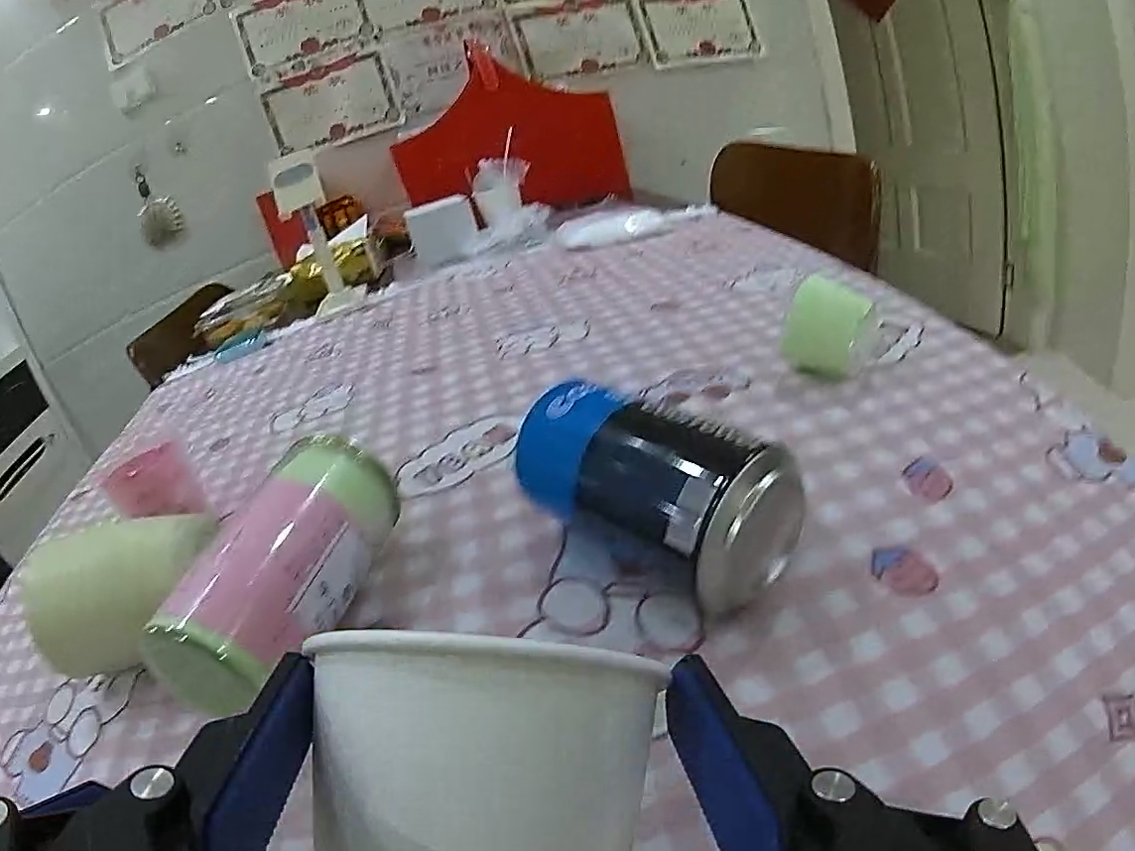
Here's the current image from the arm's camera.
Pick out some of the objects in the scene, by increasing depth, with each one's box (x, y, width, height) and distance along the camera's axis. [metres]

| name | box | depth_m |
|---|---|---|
| blue and black can | [515, 379, 291, 237] | 0.188 |
| pink and green can | [142, 434, 258, 282] | 0.236 |
| pale green cup | [21, 515, 197, 162] | 0.254 |
| pink plastic cup | [101, 441, 111, 77] | 0.354 |
| brown wooden chair | [709, 142, 172, 131] | 0.645 |
| brown wooden chair | [127, 283, 102, 106] | 0.890 |
| framed certificate | [261, 53, 141, 101] | 1.050 |

